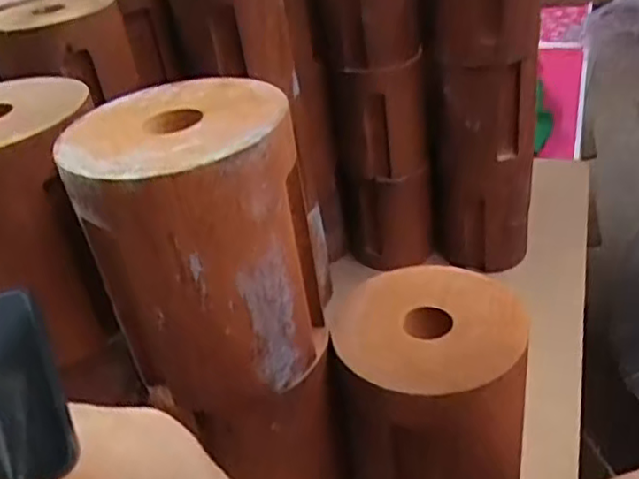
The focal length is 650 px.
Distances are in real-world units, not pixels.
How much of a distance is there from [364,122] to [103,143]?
349 millimetres

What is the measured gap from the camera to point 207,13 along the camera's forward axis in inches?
17.03

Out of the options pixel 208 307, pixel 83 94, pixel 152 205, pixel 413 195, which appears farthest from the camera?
pixel 413 195

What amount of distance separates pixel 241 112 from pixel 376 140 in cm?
33.6

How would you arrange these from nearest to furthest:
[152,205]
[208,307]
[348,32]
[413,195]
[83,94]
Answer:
[152,205]
[208,307]
[83,94]
[348,32]
[413,195]

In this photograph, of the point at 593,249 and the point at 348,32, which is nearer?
the point at 348,32

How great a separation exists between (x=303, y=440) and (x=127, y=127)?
0.144 metres

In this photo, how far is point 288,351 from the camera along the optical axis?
243 millimetres

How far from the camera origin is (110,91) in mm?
402

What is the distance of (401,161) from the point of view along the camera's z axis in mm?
554

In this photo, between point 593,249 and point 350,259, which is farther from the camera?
point 593,249

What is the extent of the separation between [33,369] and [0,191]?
0.487 ft

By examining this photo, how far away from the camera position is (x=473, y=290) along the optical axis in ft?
0.935

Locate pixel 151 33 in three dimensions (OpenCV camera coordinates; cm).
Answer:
(-11.8, -14.5, 45.9)

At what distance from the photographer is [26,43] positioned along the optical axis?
37.0cm

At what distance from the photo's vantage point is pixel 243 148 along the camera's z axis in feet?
0.649

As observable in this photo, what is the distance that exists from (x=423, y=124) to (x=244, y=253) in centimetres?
34.7

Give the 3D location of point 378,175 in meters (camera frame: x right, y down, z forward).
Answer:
(0.051, -0.056, 0.568)

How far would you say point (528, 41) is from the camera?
0.499m

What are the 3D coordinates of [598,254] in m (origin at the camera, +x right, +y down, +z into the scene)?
(0.605, 0.032, 1.419)

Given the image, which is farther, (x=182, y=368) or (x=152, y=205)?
(x=182, y=368)

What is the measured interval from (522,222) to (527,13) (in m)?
0.199

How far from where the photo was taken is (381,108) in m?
0.524
